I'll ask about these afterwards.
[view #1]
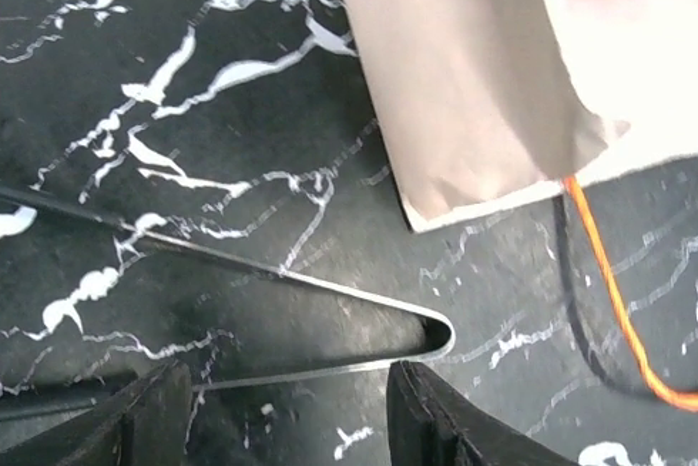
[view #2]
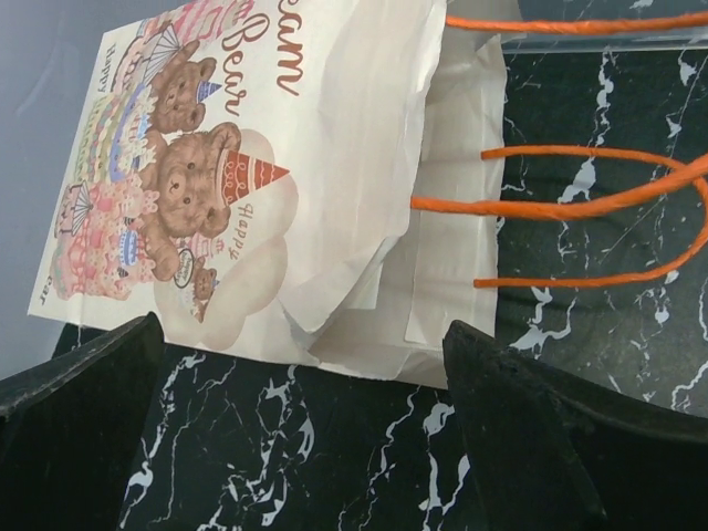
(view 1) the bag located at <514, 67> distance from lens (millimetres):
164
